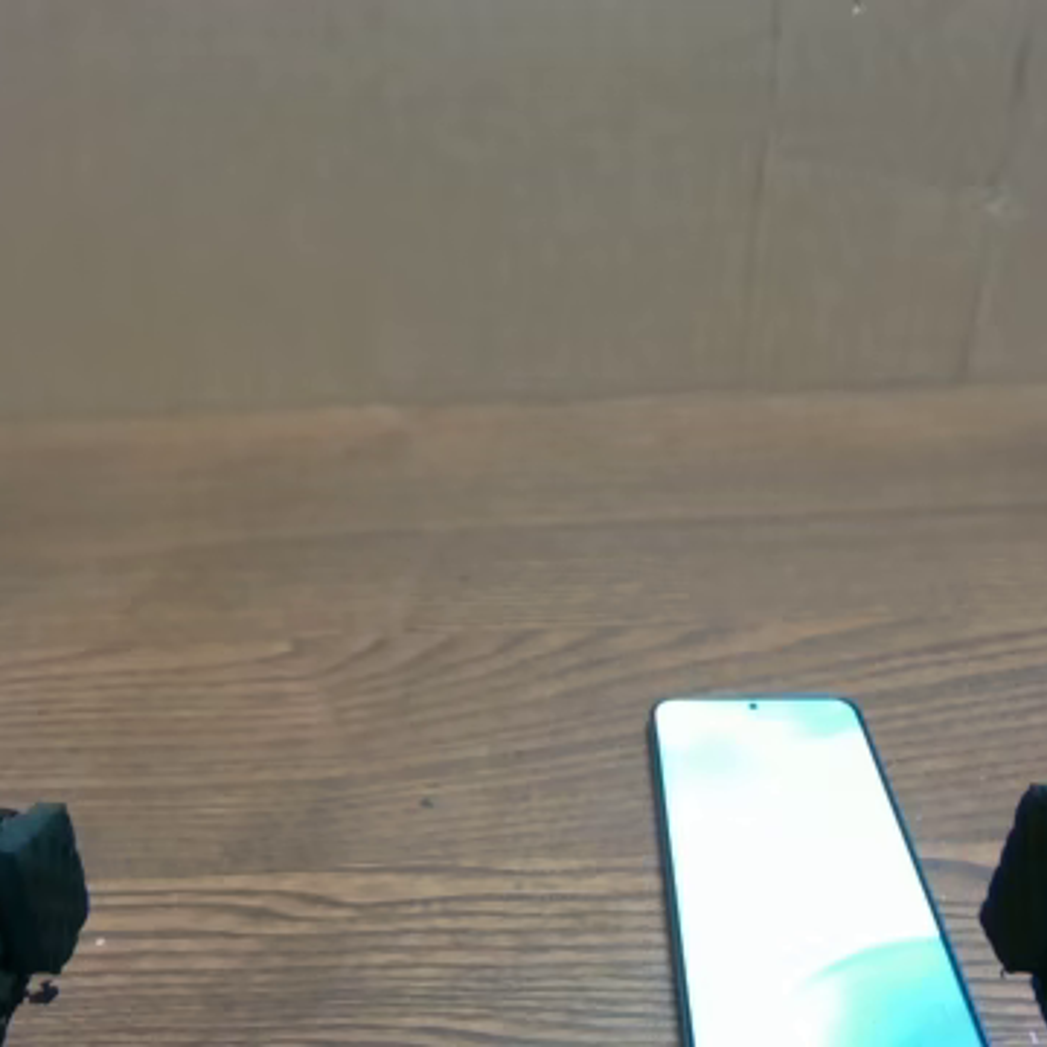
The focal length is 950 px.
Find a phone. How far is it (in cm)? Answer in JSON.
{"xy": [809, 943], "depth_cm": 26.9}
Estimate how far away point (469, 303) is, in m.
0.596
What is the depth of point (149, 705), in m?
0.372
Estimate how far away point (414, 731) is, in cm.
35.5
